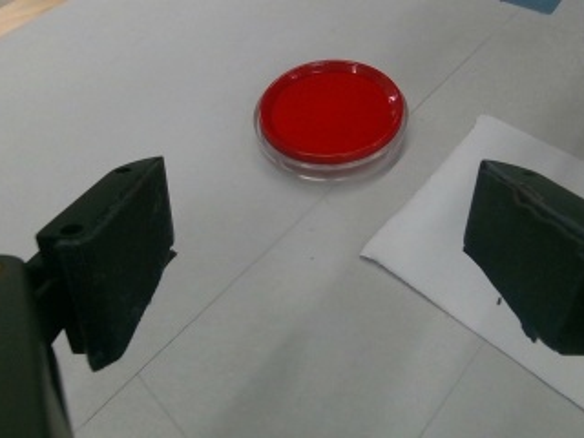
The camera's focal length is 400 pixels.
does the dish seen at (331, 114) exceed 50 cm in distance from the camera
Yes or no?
no
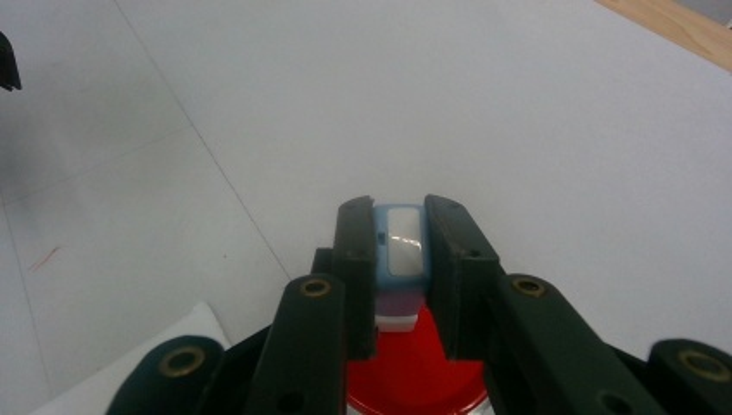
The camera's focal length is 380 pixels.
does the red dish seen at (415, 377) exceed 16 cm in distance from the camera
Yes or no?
no
